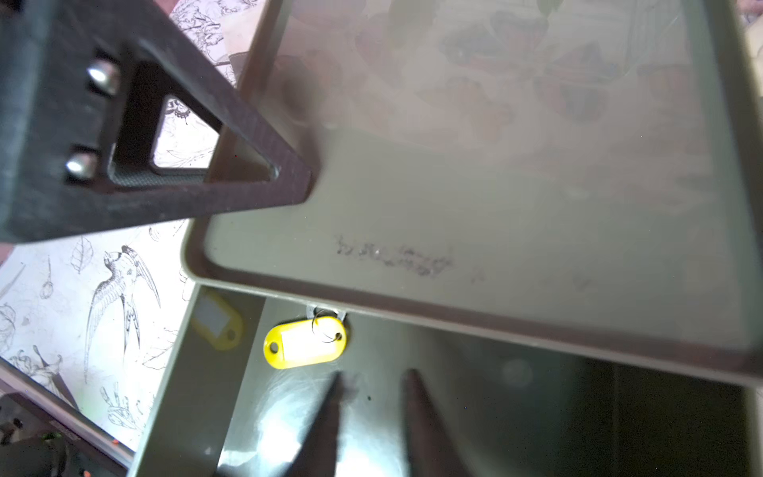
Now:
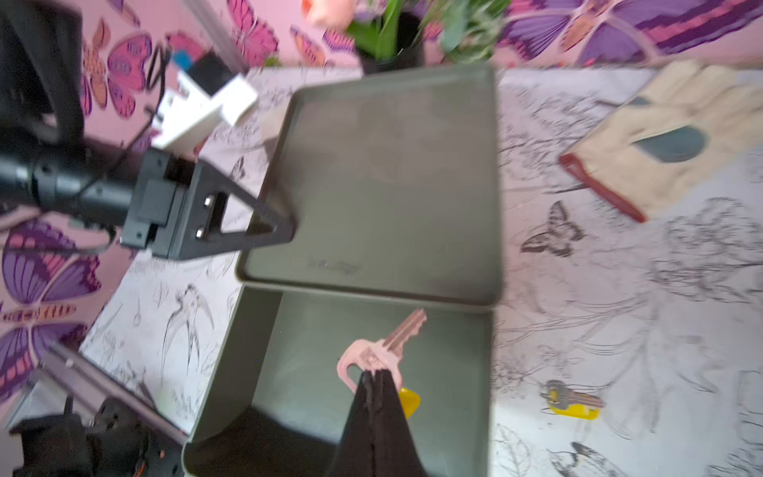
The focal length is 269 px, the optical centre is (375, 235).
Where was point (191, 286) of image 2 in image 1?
[126, 248]
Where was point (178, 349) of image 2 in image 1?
[109, 333]
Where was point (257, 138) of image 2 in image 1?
[220, 51]
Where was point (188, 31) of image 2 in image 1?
out of view
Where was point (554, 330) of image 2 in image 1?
hidden
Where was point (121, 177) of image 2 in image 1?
out of view
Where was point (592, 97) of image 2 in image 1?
hidden
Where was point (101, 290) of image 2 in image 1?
out of view
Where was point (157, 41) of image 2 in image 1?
out of view
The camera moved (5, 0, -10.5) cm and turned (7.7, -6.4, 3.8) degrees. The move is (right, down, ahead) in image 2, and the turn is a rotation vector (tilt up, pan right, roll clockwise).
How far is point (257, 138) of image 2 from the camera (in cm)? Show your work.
Match in image 1: (220, 51)
Lens distortion: small, but non-square pixels can throw off triangulation
Estimated depth ~ 61.0 cm
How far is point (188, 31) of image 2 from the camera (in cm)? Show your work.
Match in image 1: out of view, so can't triangulate
Estimated depth ~ 65.2 cm
